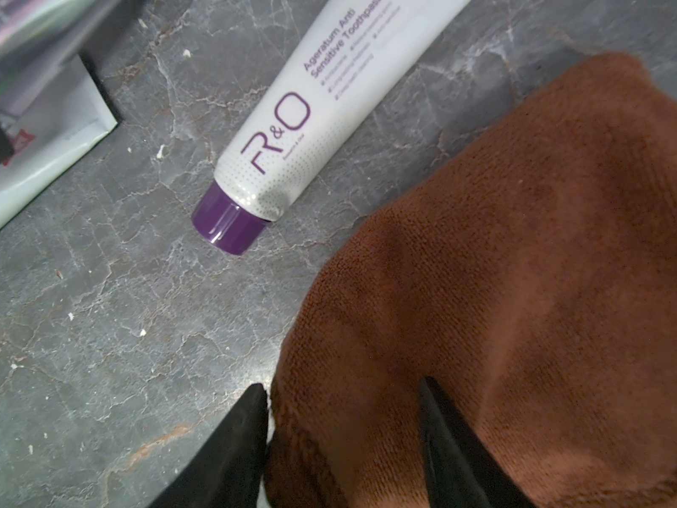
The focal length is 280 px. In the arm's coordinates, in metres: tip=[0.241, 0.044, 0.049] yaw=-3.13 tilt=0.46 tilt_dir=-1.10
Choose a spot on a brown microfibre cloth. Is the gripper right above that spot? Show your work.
Brown microfibre cloth: at (550, 281)
Going straight down, the gripper lands at: (342, 410)
Gap right in the picture ≈ 0.070 m
Gap up in the picture ≈ 0.040 m
Picture right, in the arm's axes = (cos(yaw), sin(yaw)) = (cos(-3.13), sin(-3.13)) = (-1.000, -0.012)
Picture up, in the arm's axes = (-sin(yaw), cos(yaw)) = (0.012, -1.000)
Move = gap right · picture right + gap up · picture up = 0.070 · (-1.000, -0.012) + 0.040 · (0.012, -1.000) = (-0.070, -0.041) m
New position = tip + move = (0.241, 0.044) + (-0.070, -0.041) = (0.171, 0.003) m
Distance to move = √((-0.070)² + (-0.041)²) = 0.081 m
Lined up (within 0.02 m)? 0.081 ≥ 0.02, so no
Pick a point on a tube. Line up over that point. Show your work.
Tube: at (364, 41)
Going straight down, the gripper lands at: (342, 410)
Gap right in the picture ≈ 0.003 m
Gap up in the picture ≈ 0.121 m
Picture right, in the arm's axes = (cos(yaw), sin(yaw)) = (cos(-3.13), sin(-3.13)) = (-1.000, -0.012)
Picture up, in the arm's axes = (-sin(yaw), cos(yaw)) = (0.012, -1.000)
Move = gap right · picture right + gap up · picture up = 0.003 · (-1.000, -0.012) + 0.121 · (0.012, -1.000) = (-0.002, -0.121) m
New position = tip + move = (0.241, 0.044) + (-0.002, -0.121) = (0.239, -0.077) m
Distance to move = √((-0.002)² + (-0.121)²) = 0.121 m
Lined up to begin with (within 0.02 m)? 0.121 ≥ 0.02, so no
